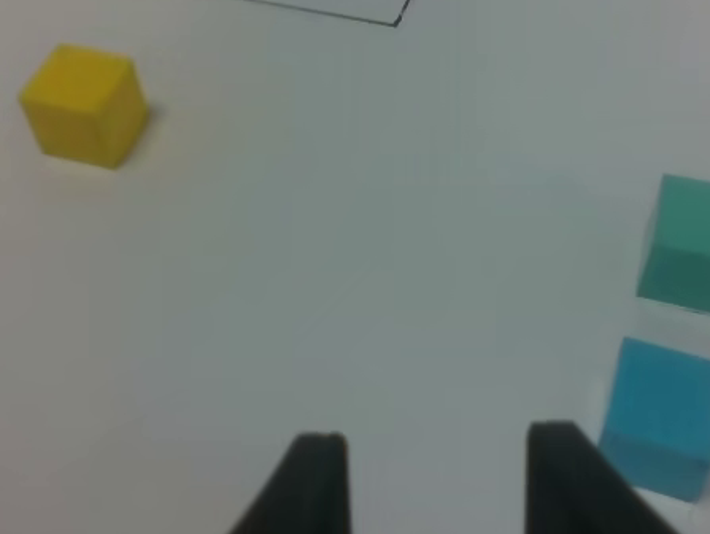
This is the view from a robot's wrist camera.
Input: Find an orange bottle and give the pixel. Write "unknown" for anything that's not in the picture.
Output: unknown
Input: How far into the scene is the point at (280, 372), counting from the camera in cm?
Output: Roughly 39.1cm.
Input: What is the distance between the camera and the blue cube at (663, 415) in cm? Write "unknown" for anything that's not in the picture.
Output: Roughly 33.5cm.
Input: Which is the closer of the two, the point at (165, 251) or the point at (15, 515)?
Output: The point at (15, 515).
